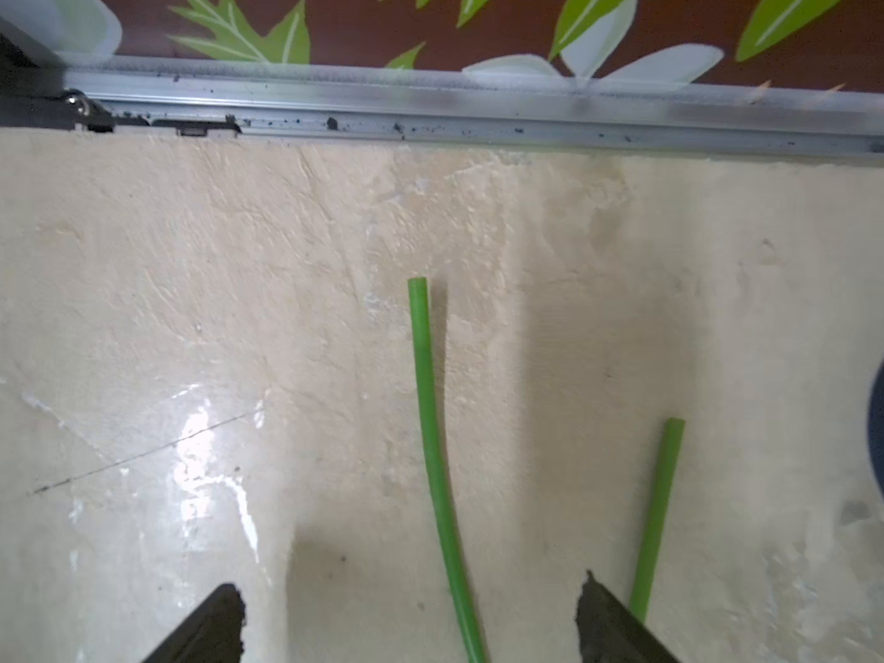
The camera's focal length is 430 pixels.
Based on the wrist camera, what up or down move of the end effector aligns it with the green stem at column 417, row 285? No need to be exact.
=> up by 5 centimeters
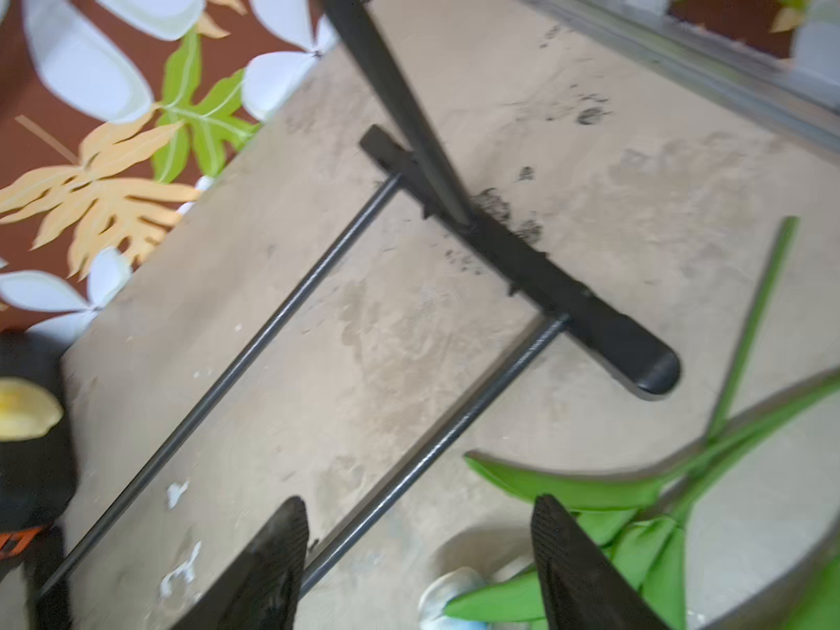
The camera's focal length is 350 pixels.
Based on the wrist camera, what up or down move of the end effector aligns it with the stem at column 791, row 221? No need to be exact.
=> up by 4 centimeters
